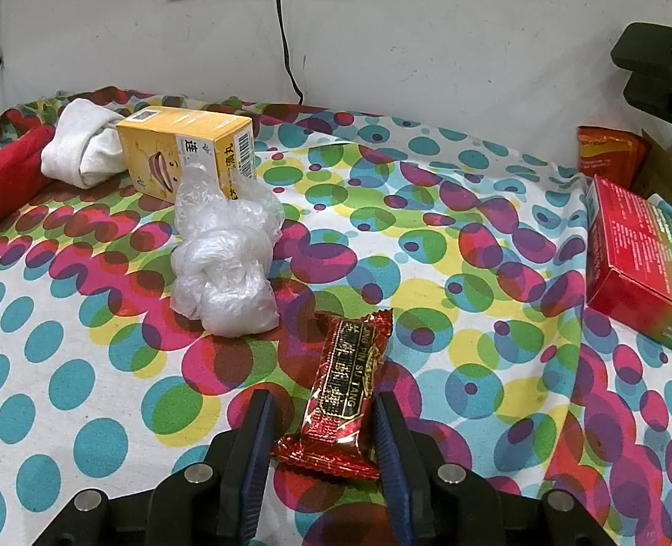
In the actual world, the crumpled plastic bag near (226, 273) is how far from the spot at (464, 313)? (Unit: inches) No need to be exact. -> 4 inches
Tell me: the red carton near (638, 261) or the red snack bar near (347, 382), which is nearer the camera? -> the red snack bar
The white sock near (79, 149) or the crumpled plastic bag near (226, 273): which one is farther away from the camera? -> the white sock
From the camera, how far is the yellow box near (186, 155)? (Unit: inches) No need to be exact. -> 7 inches
